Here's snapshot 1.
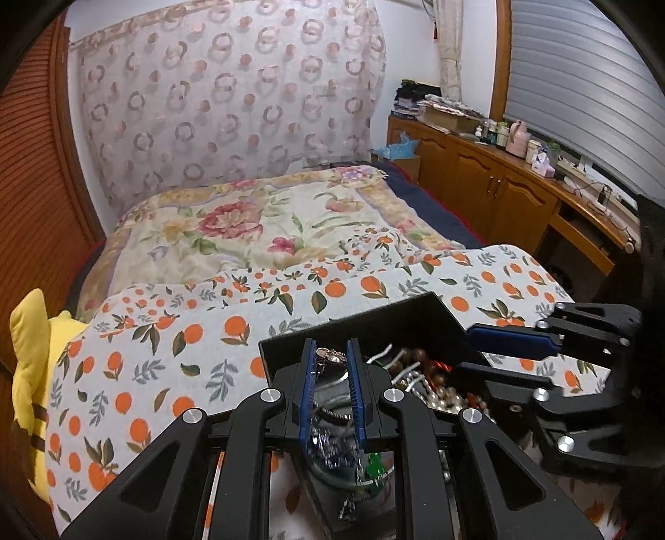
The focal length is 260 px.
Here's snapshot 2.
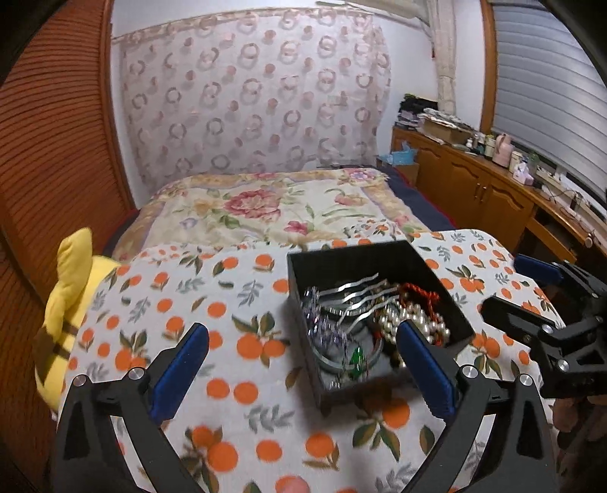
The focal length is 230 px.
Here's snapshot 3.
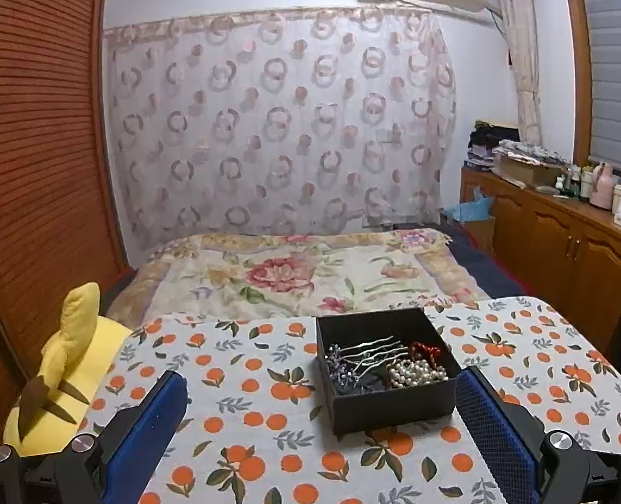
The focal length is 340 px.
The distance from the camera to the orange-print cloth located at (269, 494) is 0.23 m.
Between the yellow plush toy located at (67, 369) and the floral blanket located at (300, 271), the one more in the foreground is the yellow plush toy.
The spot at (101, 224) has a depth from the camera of 1.10 m.
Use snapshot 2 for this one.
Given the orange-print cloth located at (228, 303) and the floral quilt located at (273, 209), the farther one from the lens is the floral quilt.
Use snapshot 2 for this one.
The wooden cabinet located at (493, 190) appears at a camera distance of 1.01 m.
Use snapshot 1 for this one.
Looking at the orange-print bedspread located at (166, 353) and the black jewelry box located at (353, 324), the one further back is the orange-print bedspread.
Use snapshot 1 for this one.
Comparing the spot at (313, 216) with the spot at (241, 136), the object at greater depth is the spot at (241, 136).
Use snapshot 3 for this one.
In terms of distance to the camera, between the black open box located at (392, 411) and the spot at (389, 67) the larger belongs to the spot at (389, 67).
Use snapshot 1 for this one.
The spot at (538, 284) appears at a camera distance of 0.28 m.
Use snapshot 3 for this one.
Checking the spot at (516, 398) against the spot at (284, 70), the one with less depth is the spot at (516, 398).
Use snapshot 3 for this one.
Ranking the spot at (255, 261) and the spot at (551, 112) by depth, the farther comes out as the spot at (551, 112).
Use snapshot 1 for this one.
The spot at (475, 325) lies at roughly 0.13 m from the camera.
